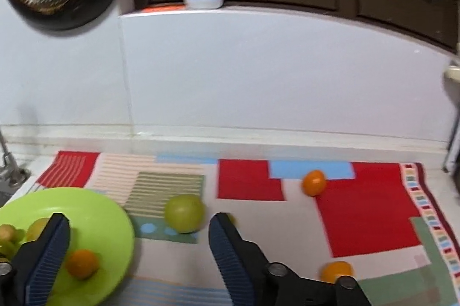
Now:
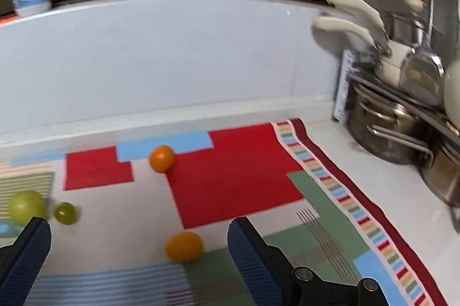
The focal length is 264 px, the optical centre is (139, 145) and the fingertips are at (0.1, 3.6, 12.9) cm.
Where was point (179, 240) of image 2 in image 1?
[333, 268]
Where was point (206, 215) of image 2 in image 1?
[350, 246]
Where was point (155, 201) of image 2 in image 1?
[306, 225]
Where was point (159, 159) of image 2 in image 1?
[314, 183]
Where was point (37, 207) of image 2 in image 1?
[200, 214]
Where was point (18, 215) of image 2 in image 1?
[176, 218]
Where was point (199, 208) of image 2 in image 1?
[345, 239]
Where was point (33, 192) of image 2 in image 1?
[197, 197]
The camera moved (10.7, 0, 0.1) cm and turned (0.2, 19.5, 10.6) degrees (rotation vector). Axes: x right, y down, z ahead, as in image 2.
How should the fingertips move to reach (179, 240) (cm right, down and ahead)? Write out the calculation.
Same point in image 1: (333, 268)
Lens distortion: too large to triangulate
Depth ≈ 25.5 cm
Right of the camera ≈ 4.1 cm
Down from the camera ≈ 9.7 cm
From the fingertips = (right, down, depth) - fingertips = (4.1, 9.7, 25.5) - (0.1, 3.6, 12.9) = (4.0, 6.1, 12.6) cm
Between the fingers? no
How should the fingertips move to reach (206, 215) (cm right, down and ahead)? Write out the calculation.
Same point in image 1: (350, 246)
Lens distortion: too large to triangulate
Depth ≈ 31.1 cm
Right of the camera ≈ 8.3 cm
Down from the camera ≈ 8.6 cm
From the fingertips = (right, down, depth) - fingertips = (8.3, 8.6, 31.1) - (0.1, 3.6, 12.9) = (8.2, 5.0, 18.2) cm
Between the fingers? no
